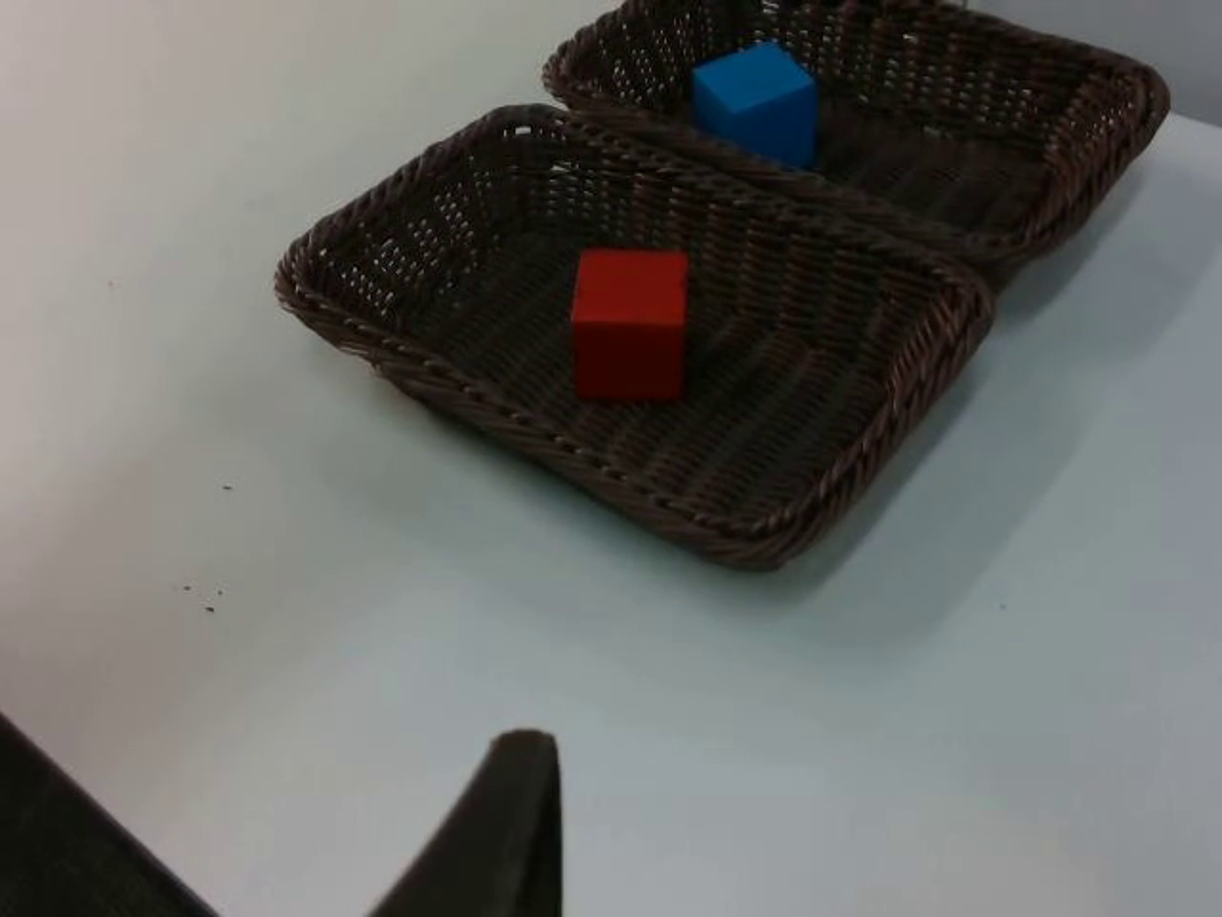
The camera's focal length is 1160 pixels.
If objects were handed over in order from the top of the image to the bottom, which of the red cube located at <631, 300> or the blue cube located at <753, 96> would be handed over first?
the blue cube
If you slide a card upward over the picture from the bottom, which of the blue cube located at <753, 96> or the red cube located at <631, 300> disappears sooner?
the red cube
